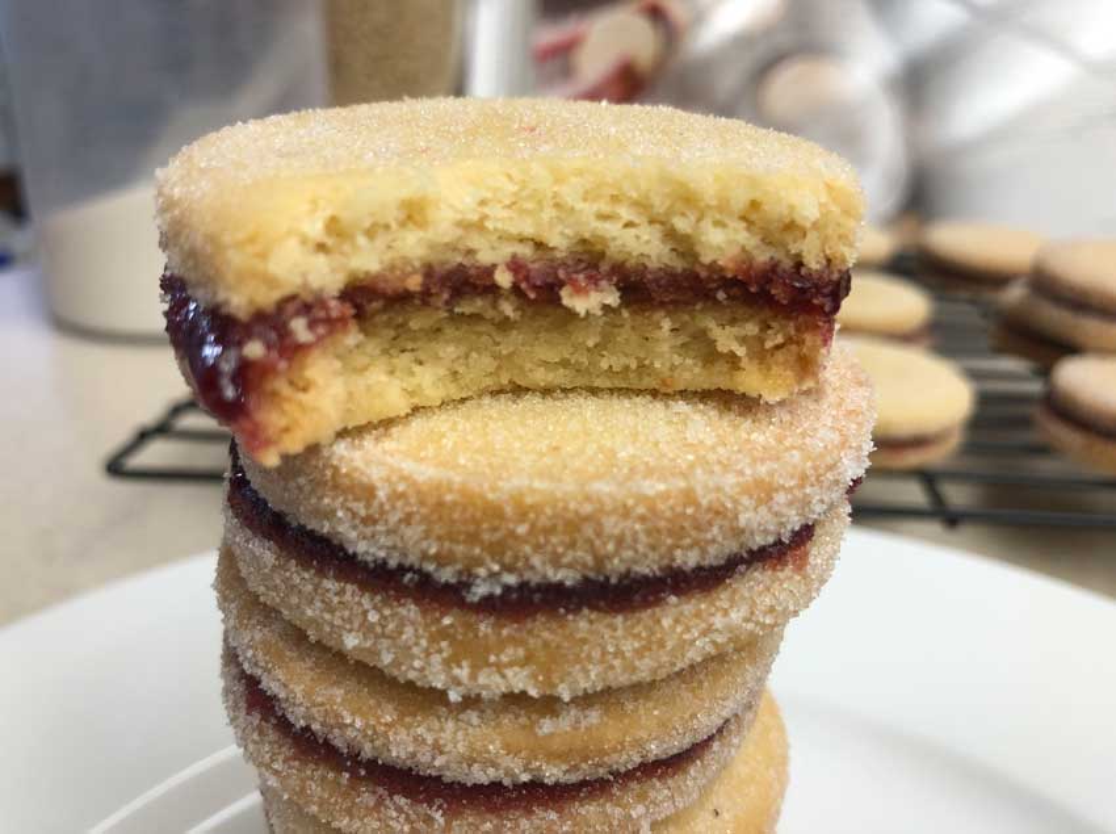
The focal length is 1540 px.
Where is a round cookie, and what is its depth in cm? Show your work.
Location: (578, 480)
Edges: (273, 506), (867, 453)
Apparent span = √((867 − 273)² + (506 − 453)²) = 596 px
Real span ≈ 5.1 cm
Distance from the camera = focal length × real span ÷ apparent span = 1540 × 5.1 ÷ 596 = 13.2 cm
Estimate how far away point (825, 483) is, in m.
0.137
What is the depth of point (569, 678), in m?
0.134
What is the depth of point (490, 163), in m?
0.134
